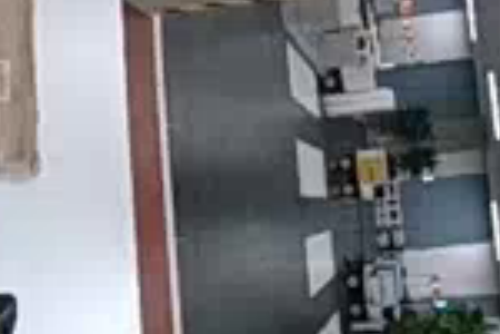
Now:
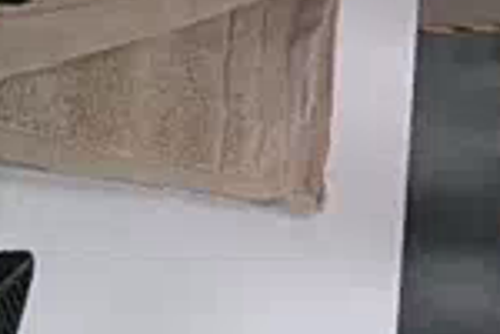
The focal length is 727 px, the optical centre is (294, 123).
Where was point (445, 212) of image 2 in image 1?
[225, 179]
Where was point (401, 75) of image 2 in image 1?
[111, 54]
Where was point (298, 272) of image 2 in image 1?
[25, 225]
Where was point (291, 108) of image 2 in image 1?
out of view
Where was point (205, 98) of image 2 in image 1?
out of view
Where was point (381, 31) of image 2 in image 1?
[84, 19]
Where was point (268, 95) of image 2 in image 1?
out of view
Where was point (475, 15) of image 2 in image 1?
out of view
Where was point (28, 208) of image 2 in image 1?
out of view
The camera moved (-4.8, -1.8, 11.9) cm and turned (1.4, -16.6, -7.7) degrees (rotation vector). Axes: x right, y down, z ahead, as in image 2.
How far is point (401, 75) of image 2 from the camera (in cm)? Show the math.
In image 1: (111, 54)
Lens distortion: small
Corrected for the turn = (111, 54) rotated by (-1.4, 16.6, 7.7) degrees = (334, 64)
Shift in x = 334 - 401 = -67 px
Pixels from centre = 334 - 294 = 40 px
Depth = (focal length · move right - pixels from centre · move ahead) / shift = (727 · (-4.8) - 40 · 11.9) / (-67) = (-3489.6 - 476) / (-67) = -3965.6 / (-67) = 59.2 cm
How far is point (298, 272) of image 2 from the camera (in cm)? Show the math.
In image 1: (25, 225)
Lens distortion: small
Corrected for the turn = (25, 225) rotated by (-1.4, 16.6, 7.7) degrees = (234, 215)
Shift in x = 234 - 298 = -64 px
Pixels from centre = 234 - 294 = -60 px
Depth = (focal length · move right - pixels from centre · move ahead) / shift = (727 · (-4.8) - (-60) · 11.9) / (-64) = (-3489.6 - (-714)) / (-64) = -2775.6 / (-64) = 43.4 cm
